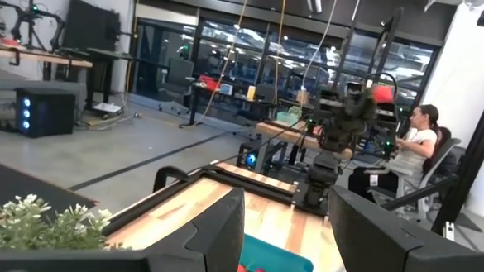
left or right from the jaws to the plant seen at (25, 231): left
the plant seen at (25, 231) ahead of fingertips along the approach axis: 2.5 in
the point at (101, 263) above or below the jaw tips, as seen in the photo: below
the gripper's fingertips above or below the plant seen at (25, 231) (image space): above
